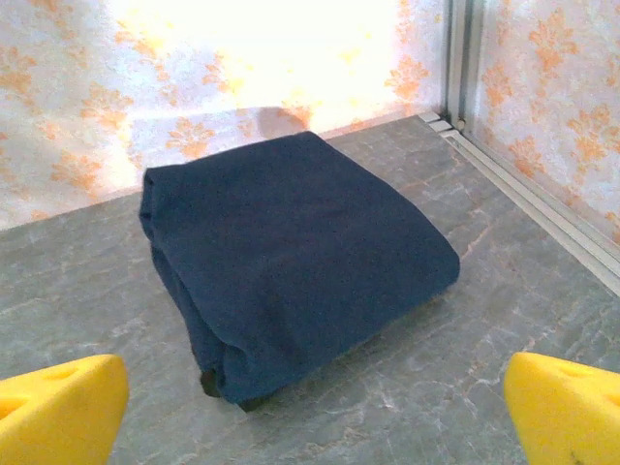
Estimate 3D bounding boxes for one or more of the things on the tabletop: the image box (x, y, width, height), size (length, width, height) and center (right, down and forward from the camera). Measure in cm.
1. folded navy blue cloth: [140, 132, 319, 271], [19.3, 17.2, 8.1], [-1.8, 0.9, 28.4] cm

